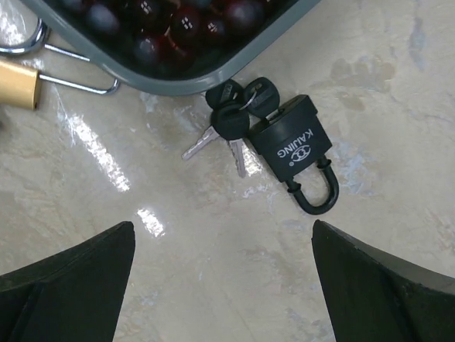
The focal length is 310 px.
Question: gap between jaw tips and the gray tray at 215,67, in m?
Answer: approx 0.097 m

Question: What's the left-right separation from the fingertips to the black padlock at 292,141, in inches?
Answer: Best guess: 2.1 in right.

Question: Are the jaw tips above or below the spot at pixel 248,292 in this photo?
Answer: In the photo, the jaw tips are above the spot at pixel 248,292.

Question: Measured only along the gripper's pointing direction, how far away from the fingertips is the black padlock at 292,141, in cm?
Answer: Something like 9.7 cm.

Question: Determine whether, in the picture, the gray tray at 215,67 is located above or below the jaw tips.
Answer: In the picture, the gray tray at 215,67 is above the jaw tips.

